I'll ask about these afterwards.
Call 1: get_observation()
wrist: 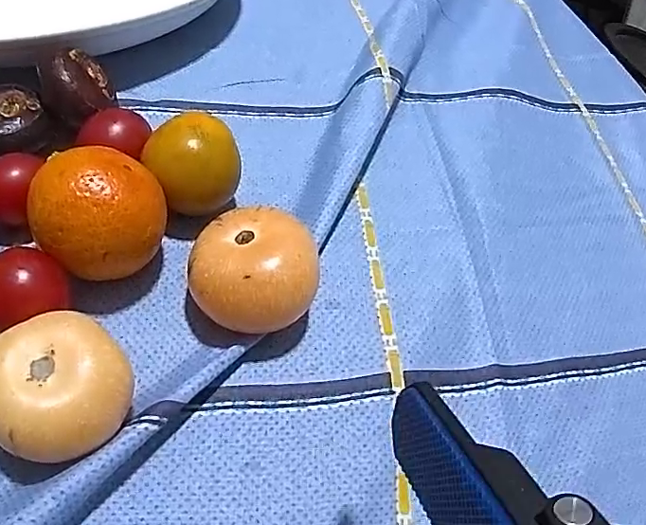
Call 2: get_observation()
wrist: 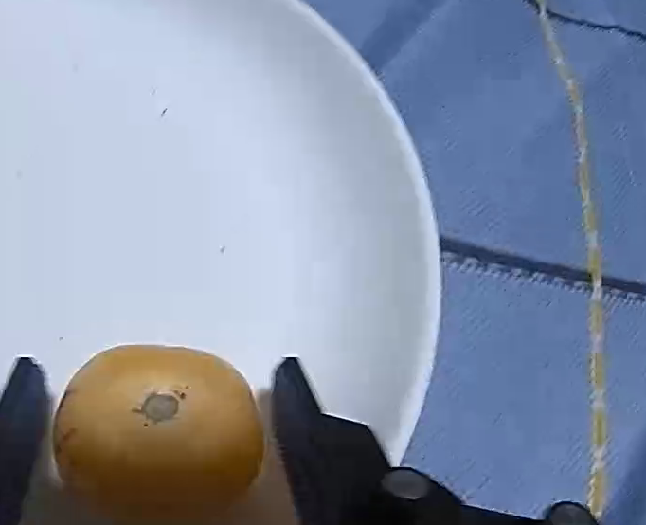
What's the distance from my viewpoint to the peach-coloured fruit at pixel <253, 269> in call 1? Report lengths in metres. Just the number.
0.171

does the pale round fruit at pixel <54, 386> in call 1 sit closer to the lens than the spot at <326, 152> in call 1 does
Yes

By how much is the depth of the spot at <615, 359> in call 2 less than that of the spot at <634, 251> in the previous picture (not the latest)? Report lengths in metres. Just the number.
0.068

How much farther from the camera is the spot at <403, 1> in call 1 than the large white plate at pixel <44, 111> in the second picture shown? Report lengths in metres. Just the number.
0.160

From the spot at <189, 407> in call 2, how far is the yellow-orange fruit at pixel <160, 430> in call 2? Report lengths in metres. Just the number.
0.008

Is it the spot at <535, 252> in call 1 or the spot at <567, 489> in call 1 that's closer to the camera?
spot at <567, 489> in call 1

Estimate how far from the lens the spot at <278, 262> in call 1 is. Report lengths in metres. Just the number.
0.174

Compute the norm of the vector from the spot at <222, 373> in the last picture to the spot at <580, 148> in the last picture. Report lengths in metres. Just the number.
0.190

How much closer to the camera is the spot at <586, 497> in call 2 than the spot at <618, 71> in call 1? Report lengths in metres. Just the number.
0.201

